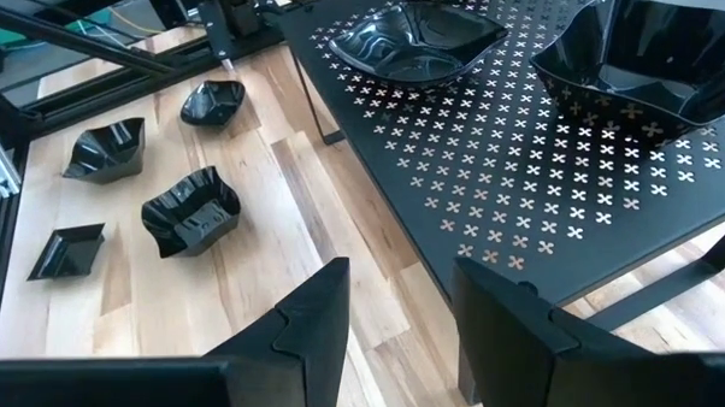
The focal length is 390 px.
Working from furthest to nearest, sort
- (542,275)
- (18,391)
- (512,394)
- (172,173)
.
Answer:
(172,173) → (542,275) → (512,394) → (18,391)

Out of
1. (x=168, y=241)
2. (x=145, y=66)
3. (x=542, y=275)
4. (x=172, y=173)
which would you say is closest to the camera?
(x=542, y=275)

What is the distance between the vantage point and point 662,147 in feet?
0.639

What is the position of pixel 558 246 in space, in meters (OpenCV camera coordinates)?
(0.088, 0.019, 0.173)

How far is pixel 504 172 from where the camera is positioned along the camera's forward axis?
203mm

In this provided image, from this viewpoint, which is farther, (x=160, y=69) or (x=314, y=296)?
(x=160, y=69)

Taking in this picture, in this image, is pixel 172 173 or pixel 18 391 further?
pixel 172 173

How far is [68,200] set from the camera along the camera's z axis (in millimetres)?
481

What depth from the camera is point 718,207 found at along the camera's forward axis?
0.170m

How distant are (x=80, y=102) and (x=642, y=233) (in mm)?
707

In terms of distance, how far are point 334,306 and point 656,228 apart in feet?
0.539

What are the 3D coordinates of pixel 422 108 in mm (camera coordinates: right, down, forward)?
(38, -59, 244)

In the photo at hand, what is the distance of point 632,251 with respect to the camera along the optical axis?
16.6 centimetres

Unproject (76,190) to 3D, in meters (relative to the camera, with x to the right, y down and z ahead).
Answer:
(-0.358, -0.016, 0.489)

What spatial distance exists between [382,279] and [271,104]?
1.002ft

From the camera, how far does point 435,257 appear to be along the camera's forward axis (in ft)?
0.595

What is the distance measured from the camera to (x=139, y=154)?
0.479 meters

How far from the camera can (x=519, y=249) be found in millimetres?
176

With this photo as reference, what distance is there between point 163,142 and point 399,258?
1.187ft

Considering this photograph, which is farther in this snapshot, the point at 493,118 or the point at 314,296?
the point at 493,118

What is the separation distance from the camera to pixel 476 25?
0.244 metres

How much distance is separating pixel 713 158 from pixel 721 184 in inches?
0.66

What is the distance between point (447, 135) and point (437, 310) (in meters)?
0.159
